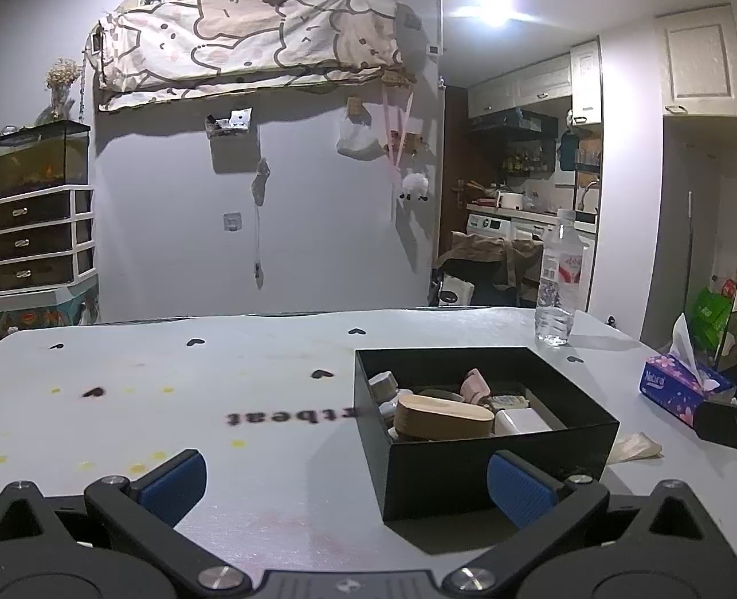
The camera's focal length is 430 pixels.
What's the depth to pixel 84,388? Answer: 0.440 metres
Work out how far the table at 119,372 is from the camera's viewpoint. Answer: 0.490 metres
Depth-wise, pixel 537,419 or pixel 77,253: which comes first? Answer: pixel 537,419
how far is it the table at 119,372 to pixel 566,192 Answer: 3.041 metres
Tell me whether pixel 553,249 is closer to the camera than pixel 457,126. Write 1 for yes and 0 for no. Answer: 1
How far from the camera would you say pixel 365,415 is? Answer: 0.356 metres
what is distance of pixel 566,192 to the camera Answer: 2.808 metres
